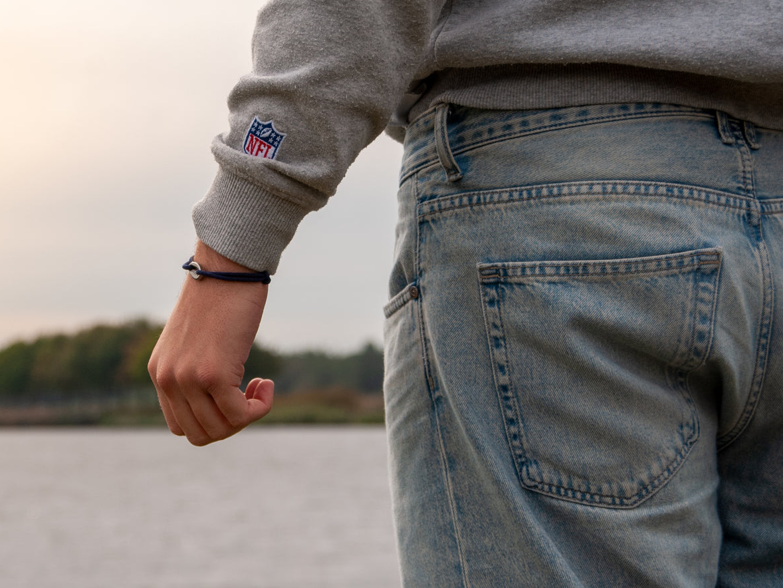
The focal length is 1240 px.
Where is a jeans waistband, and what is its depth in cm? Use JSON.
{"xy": [528, 123], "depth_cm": 87.2}
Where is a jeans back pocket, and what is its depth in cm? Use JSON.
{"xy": [600, 369], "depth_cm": 83.4}
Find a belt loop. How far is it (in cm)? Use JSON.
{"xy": [446, 144], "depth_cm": 88.3}
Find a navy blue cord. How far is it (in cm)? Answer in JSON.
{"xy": [226, 275], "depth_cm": 86.4}
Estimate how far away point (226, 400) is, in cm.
86.1
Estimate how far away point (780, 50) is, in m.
0.86
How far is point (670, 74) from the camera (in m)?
0.87
